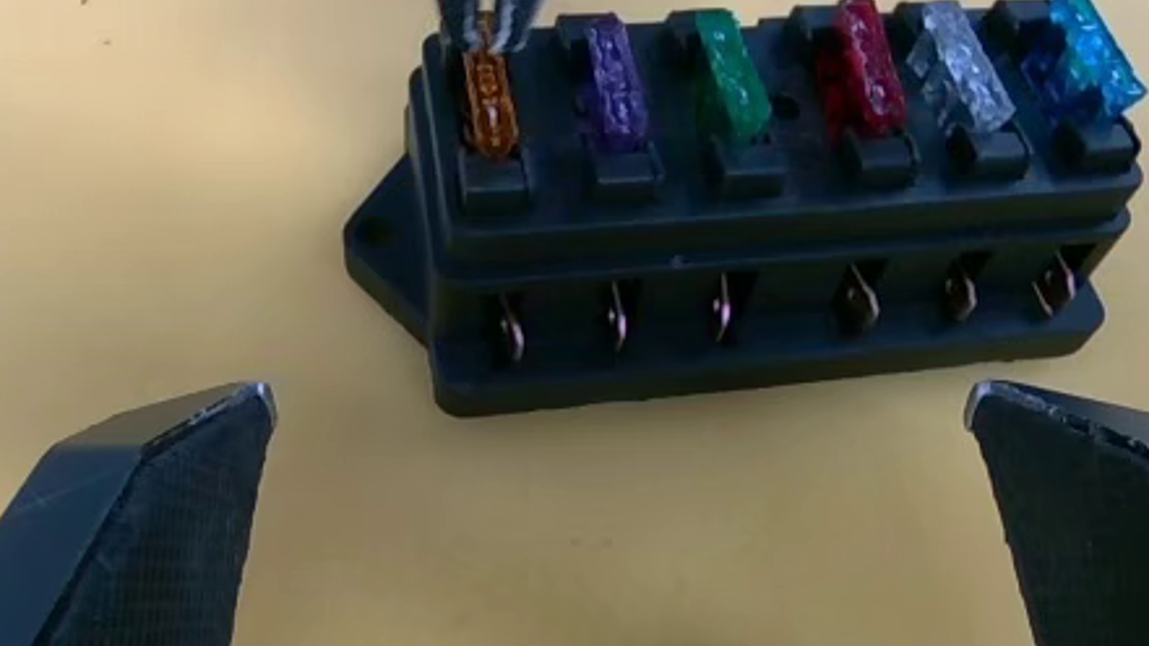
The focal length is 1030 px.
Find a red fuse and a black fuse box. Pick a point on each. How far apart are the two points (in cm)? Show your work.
Red fuse: pixel (861, 92), depth ≈ 12.6 cm
Black fuse box: pixel (566, 274), depth ≈ 12.1 cm
Offset across the image ≈ 4.3 cm
Depth offset = 12.6 - 12.1 = 0.5 cm
Distance = √(offset across the image² + depth offset²) = √(4.3² + 0.5²) = 4.3 cm
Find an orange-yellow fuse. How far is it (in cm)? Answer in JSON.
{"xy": [491, 118], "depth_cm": 11.9}
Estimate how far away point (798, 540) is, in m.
0.132
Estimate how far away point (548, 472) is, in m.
0.135
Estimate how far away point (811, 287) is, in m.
0.132
